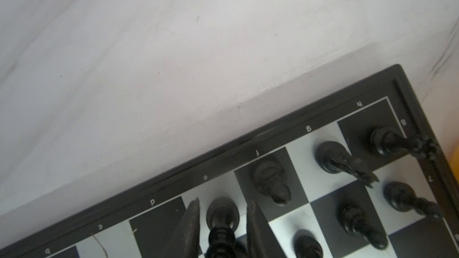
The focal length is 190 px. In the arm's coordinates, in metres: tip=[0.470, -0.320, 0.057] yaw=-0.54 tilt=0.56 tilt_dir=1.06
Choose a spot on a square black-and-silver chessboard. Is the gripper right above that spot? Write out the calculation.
Square black-and-silver chessboard: at (127, 226)
Going straight down, the gripper lands at: (222, 198)
Gap right in the picture ≈ -0.059 m
Gap up in the picture ≈ -0.018 m
Picture right, in the arm's axes = (cos(yaw), sin(yaw)) = (cos(-0.54), sin(-0.54)) = (0.858, -0.514)
Picture up, in the arm's axes = (-sin(yaw), cos(yaw)) = (0.514, 0.858)
Move = gap right × picture right + gap up × picture up = -0.059 × (0.858, -0.514) + (-0.018) × (0.514, 0.858) = (-0.060, 0.015) m
Goal = tip + move = (0.470, -0.320) + (-0.060, 0.015) = (0.410, -0.305) m
Distance to move = √((-0.060)² + 0.015²) = 0.062 m
Lined up (within 0.02 m)? 0.062 ≥ 0.02, so no
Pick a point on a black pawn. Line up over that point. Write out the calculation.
Black pawn: at (399, 194)
Going straight down, the gripper lands at: (222, 198)
Gap right in the picture ≈ 0.103 m
Gap up in the picture ≈ 0.003 m
Picture right, in the arm's axes = (cos(yaw), sin(yaw)) = (cos(-0.54), sin(-0.54)) = (0.858, -0.514)
Picture up, in the arm's axes = (-sin(yaw), cos(yaw)) = (0.514, 0.858)
Move = gap right × picture right + gap up × picture up = 0.103 × (0.858, -0.514) + 0.003 × (0.514, 0.858) = (0.090, -0.050) m
Goal = tip + move = (0.470, -0.320) + (0.090, -0.050) = (0.560, -0.370) m
Distance to move = √(0.090² + (-0.050)²) = 0.103 m
Lined up already (within 0.02 m)? 0.103 ≥ 0.02, so no
